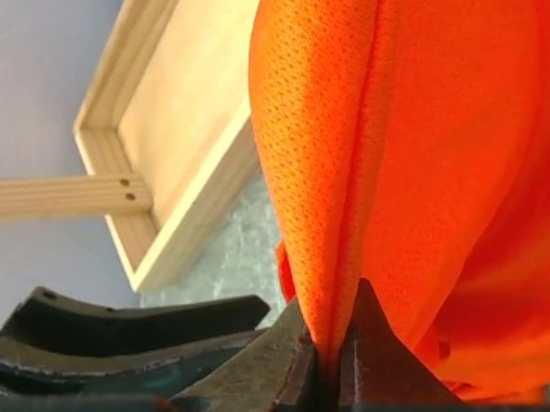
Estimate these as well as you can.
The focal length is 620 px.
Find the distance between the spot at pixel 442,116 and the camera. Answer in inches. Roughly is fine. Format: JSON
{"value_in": 6}
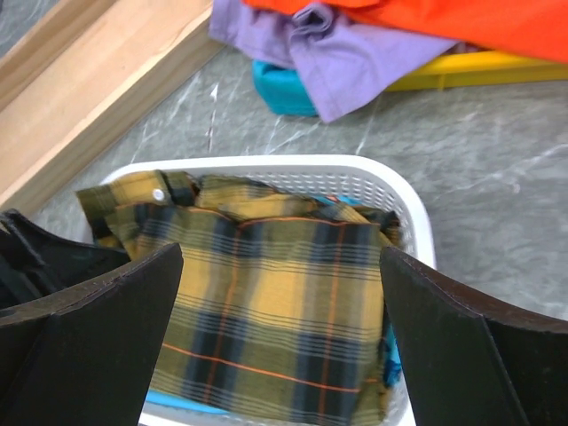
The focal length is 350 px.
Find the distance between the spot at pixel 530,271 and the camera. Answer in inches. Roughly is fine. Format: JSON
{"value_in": 12}
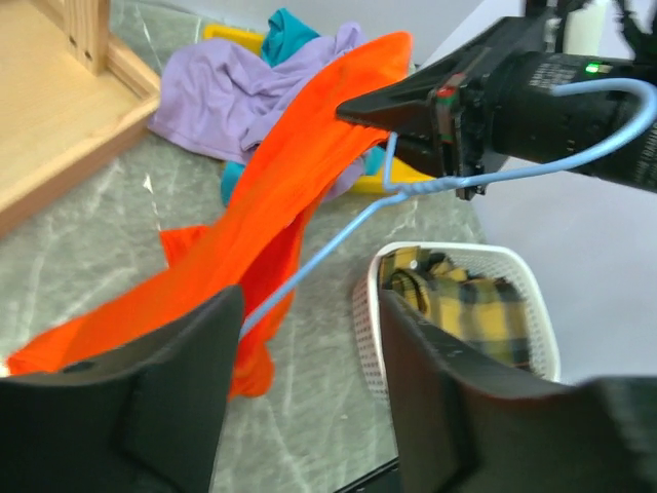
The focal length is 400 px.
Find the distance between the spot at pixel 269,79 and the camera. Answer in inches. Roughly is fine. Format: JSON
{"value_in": 22}
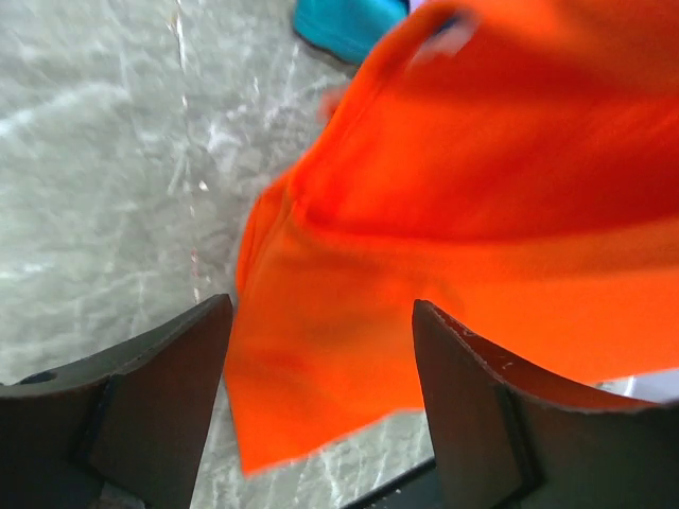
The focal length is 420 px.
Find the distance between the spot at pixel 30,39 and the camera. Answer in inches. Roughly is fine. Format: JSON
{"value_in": 9}
